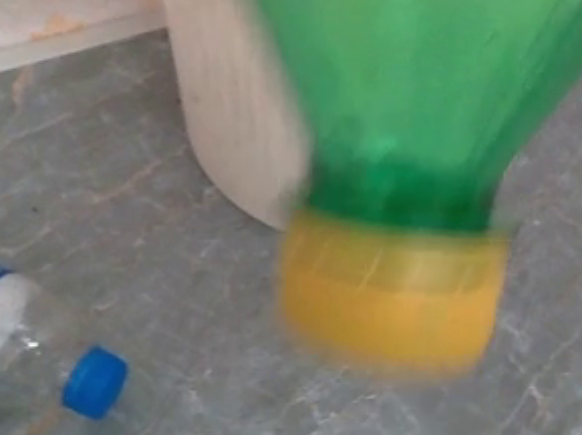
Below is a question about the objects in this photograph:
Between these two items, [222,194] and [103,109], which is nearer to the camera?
[222,194]

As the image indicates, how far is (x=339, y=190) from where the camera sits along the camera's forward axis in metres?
0.10

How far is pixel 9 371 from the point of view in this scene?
376mm

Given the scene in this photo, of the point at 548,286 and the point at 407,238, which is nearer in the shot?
the point at 407,238

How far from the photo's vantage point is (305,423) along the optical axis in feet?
1.35

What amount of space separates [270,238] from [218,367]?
0.09 m

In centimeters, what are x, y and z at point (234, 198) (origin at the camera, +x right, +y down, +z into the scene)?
(-3.3, -1.2, 47.8)

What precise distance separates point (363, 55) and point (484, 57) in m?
0.01

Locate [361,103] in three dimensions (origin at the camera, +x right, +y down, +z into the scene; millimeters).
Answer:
(9, -14, 97)

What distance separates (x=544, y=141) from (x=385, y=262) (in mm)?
460

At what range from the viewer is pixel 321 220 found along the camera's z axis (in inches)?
4.09

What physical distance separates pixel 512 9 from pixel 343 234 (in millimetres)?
35

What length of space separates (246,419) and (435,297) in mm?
327

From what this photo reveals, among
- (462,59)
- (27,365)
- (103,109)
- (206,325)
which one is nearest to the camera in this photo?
(462,59)

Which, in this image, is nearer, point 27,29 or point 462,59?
point 462,59

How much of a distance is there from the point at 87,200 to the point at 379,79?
0.41 meters

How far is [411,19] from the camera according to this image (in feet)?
0.29

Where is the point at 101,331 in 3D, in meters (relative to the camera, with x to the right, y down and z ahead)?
(-0.101, 0.059, 0.435)

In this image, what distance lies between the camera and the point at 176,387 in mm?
419

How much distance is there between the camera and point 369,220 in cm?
10.1

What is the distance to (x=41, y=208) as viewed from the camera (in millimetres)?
478

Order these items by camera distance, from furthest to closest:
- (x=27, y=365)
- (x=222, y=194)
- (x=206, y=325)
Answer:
(x=222, y=194)
(x=206, y=325)
(x=27, y=365)

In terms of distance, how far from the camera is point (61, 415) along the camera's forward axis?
408 millimetres
